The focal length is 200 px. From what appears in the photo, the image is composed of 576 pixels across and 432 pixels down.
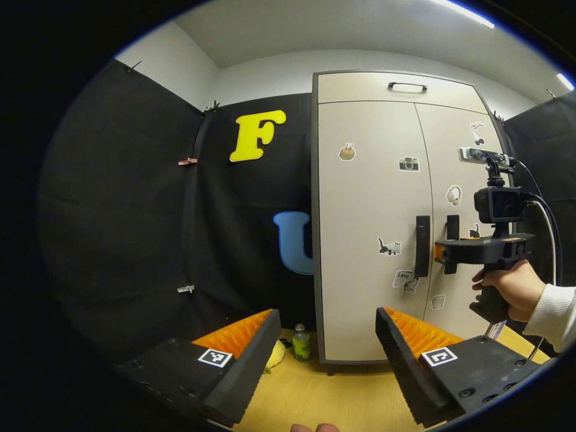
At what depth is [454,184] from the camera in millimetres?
328

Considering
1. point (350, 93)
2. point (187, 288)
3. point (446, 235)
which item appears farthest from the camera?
point (187, 288)

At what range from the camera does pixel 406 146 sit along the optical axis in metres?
0.370

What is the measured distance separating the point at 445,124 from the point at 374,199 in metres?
0.317

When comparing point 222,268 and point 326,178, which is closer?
point 326,178

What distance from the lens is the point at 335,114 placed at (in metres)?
0.430

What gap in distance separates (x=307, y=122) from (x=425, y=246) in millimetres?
844

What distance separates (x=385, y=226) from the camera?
382 millimetres

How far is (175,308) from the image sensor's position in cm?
74.1

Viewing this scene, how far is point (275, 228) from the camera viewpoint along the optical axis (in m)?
0.901

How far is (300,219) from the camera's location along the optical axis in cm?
86.7

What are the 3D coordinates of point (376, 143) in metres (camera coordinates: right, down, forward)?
(0.198, -0.193, 0.395)

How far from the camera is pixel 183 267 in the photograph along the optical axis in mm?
869

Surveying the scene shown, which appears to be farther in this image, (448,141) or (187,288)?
(187,288)

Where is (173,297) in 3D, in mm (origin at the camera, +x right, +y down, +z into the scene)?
(-570, 423, 752)

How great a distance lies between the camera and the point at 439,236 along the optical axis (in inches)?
13.30

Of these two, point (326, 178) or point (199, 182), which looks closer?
point (326, 178)

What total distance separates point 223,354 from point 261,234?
2.770 feet

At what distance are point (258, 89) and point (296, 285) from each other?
130.4 cm

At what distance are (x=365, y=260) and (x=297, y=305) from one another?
63.0 cm

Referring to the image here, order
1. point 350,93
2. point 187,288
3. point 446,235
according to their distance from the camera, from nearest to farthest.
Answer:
point 446,235, point 350,93, point 187,288

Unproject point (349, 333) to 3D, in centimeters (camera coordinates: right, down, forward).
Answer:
(14.1, 34.4, 40.3)

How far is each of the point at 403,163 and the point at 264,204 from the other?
65.7cm
